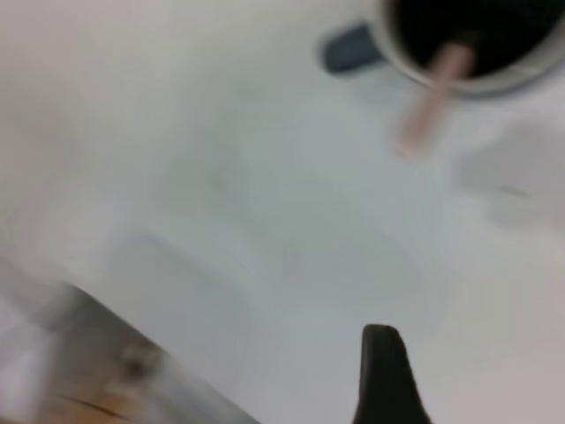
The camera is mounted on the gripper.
What's the camera depth reading for pixel (297, 18)?
A. 12.7cm
B. 20.4cm
C. 52.8cm
D. 32.9cm

D.

Between pixel (297, 18) and pixel (100, 367), what's the distance?
A. 33.4cm
B. 15.3cm

A.

Depth of pixel (100, 367) from the viewer?
A. 138.8cm
B. 80.8cm
C. 27.4cm
D. 47.1cm

D.

Estimate the distance between the camera and pixel (259, 409).
A. 20.1cm
B. 9.9cm
C. 40.8cm
D. 82.7cm

C.

Measure how far pixel (273, 357) and pixel (131, 170) are from each other.
A. 30.7cm
B. 17.6cm

B.

distance pixel (259, 409) and pixel (300, 46)
A. 26.3cm
B. 109.2cm
C. 42.3cm
D. 68.0cm

A.

How far off is pixel (300, 46) from whoever took this picture?
A. 64.8cm
B. 17.0cm
C. 33.2cm
D. 126.3cm

C.

Please determine whether pixel (523, 185) is closer to the camera than pixel (131, 170).
A. Yes
B. No

A.

